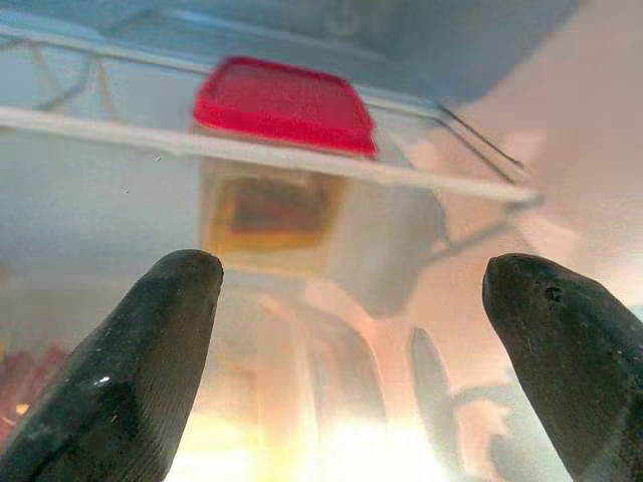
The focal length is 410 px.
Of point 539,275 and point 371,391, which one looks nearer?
point 539,275

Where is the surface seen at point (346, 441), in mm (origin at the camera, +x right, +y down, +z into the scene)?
(13, 115, 226)

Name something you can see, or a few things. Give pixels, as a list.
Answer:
- red-lidded clear plastic container (283, 106)
- wire fridge shelf (302, 166)

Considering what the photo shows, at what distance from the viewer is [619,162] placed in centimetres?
10.9

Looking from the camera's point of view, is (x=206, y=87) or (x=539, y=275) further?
(x=206, y=87)

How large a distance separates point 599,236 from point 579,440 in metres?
0.065

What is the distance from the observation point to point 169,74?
0.563ft

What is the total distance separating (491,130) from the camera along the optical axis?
0.168 m

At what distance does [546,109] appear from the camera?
0.451ft

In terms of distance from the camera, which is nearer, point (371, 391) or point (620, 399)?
point (620, 399)

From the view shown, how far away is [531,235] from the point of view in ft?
0.449

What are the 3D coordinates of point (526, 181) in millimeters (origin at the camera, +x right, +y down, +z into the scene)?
(71, -19, 140)

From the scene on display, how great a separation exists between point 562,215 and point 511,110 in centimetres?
5.2

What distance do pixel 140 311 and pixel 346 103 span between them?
0.113 metres

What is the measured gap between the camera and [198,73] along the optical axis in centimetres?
17.5

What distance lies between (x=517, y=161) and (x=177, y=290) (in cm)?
12.6

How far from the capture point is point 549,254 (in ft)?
0.423

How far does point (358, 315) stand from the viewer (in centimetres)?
25.1
